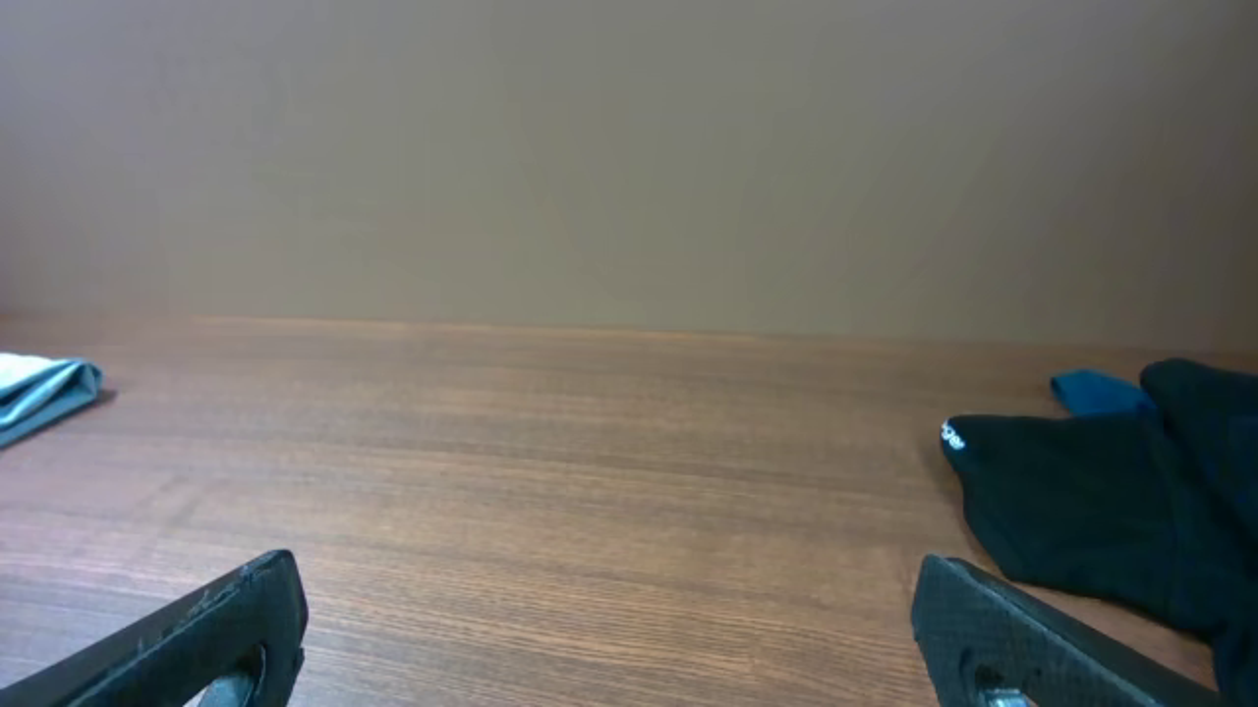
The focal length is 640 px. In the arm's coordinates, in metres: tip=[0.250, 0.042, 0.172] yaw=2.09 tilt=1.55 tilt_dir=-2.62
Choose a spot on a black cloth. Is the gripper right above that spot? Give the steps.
Black cloth: at (1107, 519)
Going straight down, the gripper lands: below the image
Offset right in the image ≈ 0.253 m
Offset up in the image ≈ 0.200 m
Image right, in the arm's axes = (cos(yaw), sin(yaw)) = (cos(2.09), sin(2.09)) = (-0.496, 0.868)
Image up, in the arm's axes = (-sin(yaw), cos(yaw)) = (-0.868, -0.496)
Move = offset right · image right + offset up · image up = 0.253 · (-0.496, 0.868) + 0.200 · (-0.868, -0.496) = (-0.299, 0.120) m
New position = tip + move = (0.250, 0.042) + (-0.299, 0.120) = (-0.049, 0.162) m
Distance to move = √((-0.299)² + 0.120²) = 0.322 m
Lined up (within 0.02 m)? 0.322 ≥ 0.02, so no
